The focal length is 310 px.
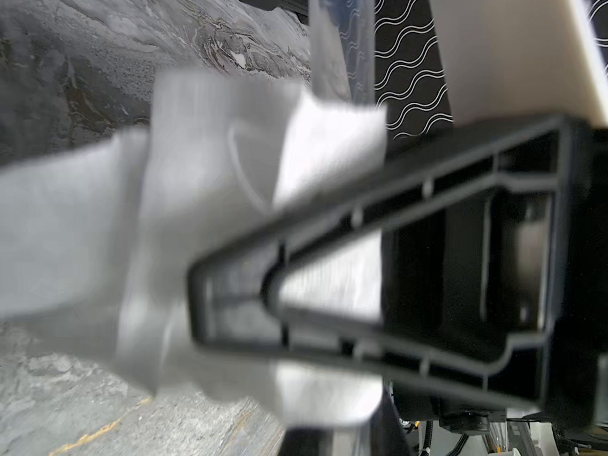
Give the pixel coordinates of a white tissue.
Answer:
(209,167)

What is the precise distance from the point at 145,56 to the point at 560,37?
0.296 metres

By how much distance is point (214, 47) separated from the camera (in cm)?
34.9

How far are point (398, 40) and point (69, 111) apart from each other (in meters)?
0.563

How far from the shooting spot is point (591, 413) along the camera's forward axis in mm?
63

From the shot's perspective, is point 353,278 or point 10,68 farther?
point 10,68

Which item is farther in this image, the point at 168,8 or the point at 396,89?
the point at 396,89

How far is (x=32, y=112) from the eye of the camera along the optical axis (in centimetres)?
20.9

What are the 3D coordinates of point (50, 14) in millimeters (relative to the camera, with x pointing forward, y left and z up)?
(232, 164, 132)

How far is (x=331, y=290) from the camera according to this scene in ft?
0.217

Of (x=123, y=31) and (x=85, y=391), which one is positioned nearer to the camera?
(x=85, y=391)

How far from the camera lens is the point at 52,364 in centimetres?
18.2

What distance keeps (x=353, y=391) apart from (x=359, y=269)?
2.5 cm

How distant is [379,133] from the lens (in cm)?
6.8

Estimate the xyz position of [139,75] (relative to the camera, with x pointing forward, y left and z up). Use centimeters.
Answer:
(27.0, 12.8, 11.4)

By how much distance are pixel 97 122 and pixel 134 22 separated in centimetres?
10.3

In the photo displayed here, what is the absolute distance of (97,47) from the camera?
0.821 ft

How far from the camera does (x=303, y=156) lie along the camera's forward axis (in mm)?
63
